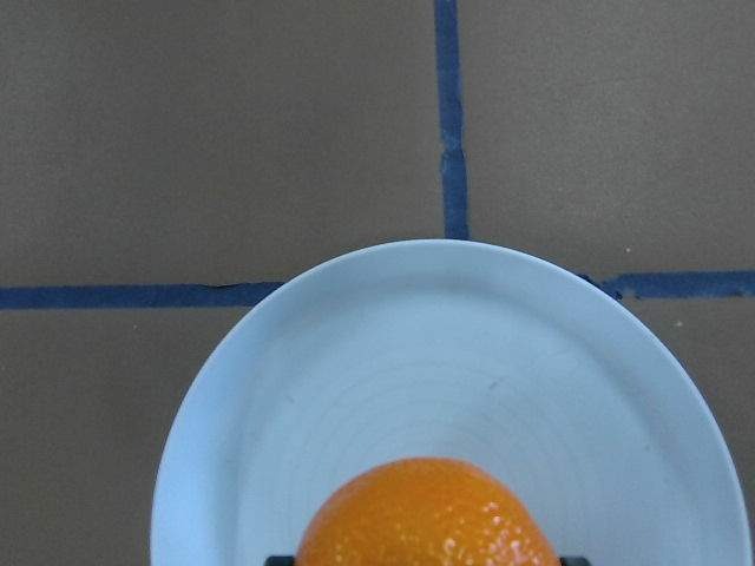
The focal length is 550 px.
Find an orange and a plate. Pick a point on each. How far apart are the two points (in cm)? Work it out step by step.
Orange: at (415, 512), depth ≈ 15.4 cm
Plate: at (476, 353), depth ≈ 19.8 cm
Gap in the image plane ≈ 4.6 cm
Depth gap = 19.8 - 15.4 = 4.4 cm
Total distance = √(gap in the image plane² + depth gap²) = √(4.6² + 4.4²) = 6.4 cm
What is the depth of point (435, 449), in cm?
19.3
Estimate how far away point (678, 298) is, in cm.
19.7
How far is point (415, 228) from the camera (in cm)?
21.7
